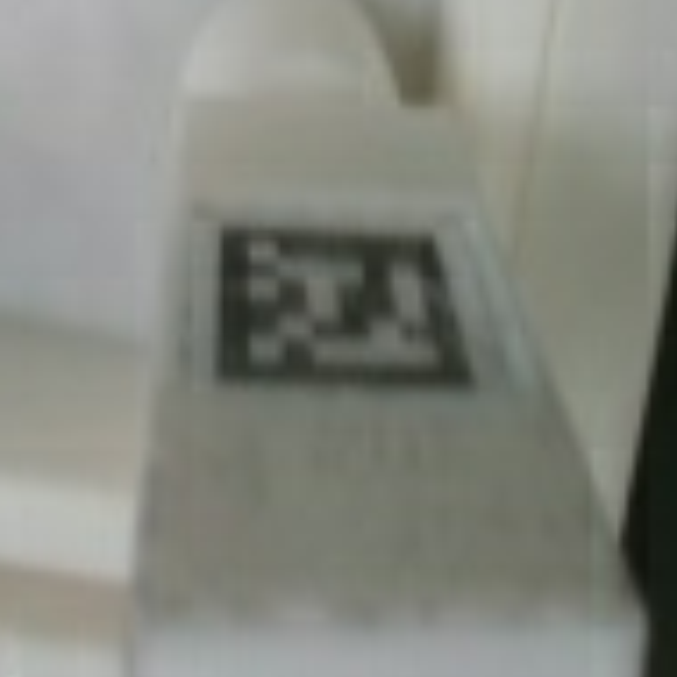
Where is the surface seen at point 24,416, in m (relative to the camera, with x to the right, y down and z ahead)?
(-0.040, 0.005, 0.146)

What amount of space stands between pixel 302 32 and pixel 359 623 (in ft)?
0.269

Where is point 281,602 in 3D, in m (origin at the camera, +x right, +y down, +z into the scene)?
(-0.003, 0.009, 0.068)

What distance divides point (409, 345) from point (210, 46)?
6.7 cm

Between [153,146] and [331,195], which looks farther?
[153,146]

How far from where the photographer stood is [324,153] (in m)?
0.116

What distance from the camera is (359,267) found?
9.9cm

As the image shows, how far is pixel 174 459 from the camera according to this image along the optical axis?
7.8 cm

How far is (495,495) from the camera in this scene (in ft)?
0.250

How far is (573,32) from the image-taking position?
134 mm

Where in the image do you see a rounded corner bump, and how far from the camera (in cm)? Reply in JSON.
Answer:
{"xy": [302, 46], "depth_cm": 14.0}

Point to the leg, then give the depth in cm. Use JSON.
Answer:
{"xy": [352, 545], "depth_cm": 7.2}

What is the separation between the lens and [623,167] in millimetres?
139

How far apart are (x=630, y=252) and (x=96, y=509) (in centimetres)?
6.9

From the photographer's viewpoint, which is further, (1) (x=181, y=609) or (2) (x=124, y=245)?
(2) (x=124, y=245)

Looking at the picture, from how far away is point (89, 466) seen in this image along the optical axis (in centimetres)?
14.2

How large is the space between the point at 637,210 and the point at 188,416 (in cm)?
7.7

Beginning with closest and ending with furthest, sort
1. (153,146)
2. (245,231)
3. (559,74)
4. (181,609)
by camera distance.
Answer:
(181,609) < (245,231) < (559,74) < (153,146)

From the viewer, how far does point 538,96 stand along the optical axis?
135mm
